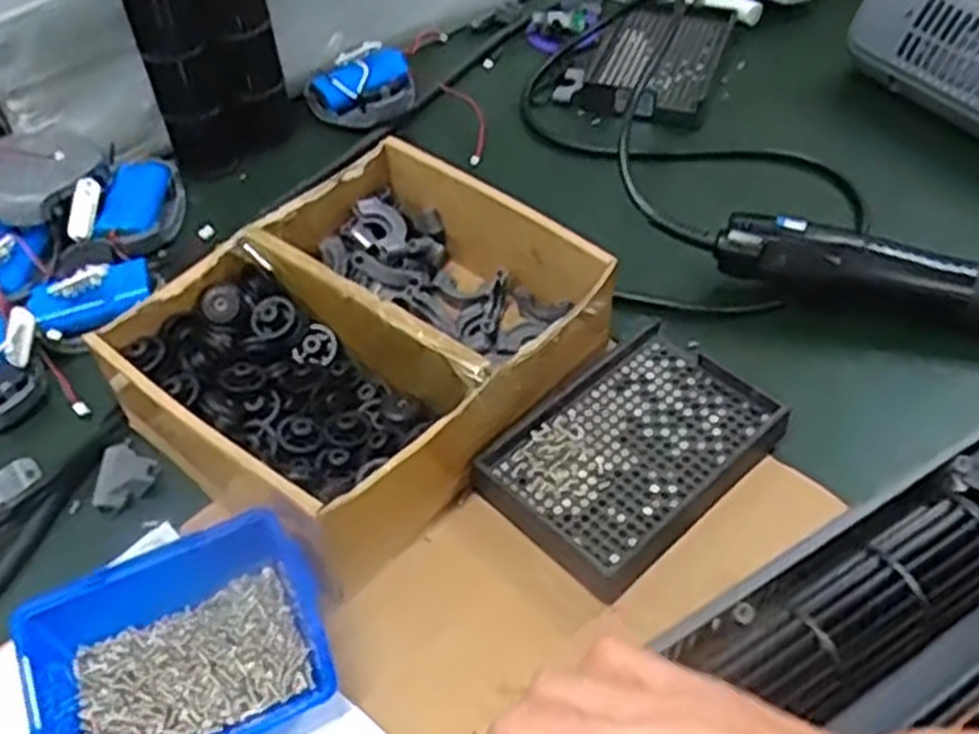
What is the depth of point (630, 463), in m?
0.44
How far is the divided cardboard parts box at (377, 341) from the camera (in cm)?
46.6
